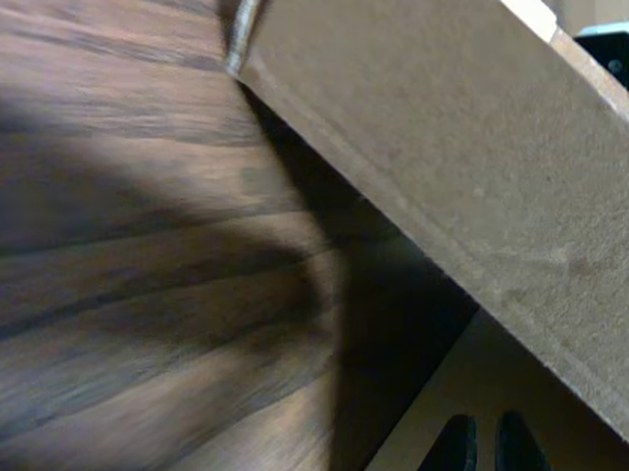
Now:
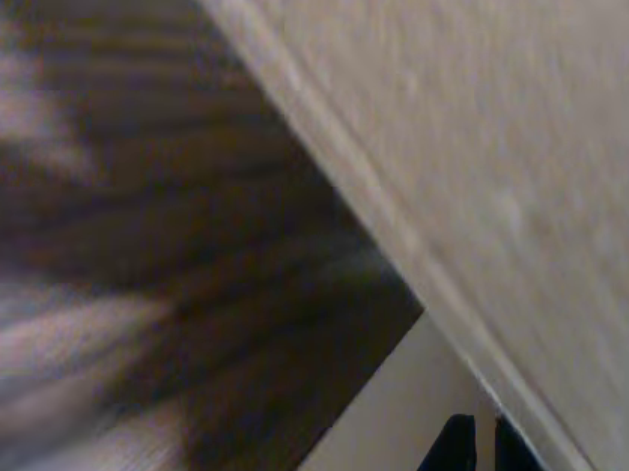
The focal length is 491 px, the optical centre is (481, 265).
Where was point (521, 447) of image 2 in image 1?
on the gripper
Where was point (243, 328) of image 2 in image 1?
[374, 267]
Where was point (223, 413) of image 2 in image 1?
[357, 336]
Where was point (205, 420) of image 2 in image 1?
[346, 338]
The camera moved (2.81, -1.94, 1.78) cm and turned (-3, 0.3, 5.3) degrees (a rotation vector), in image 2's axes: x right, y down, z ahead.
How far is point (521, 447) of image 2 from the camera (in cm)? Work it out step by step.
In image 1: it moves with the camera, so can't triangulate
Depth by eye ≈ 7.5 cm
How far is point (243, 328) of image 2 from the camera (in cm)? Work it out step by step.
In image 1: (374, 267)
Lens distortion: small
With the camera's turn undone = (374, 267) rotated by (3, -0.3, -5.3) degrees = (371, 251)
Disparity in x = 371 − 243 = 128 px
Pixels from centre = 371 − 481 = -110 px
Depth = (focal length × move right − pixels from centre × move ahead) / disparity = (491 × 2.81 − (-110) × 1.78) / 128 = (1379.71 − (-195.8)) / 128 = 1575.51 / 128 = 12.3 cm
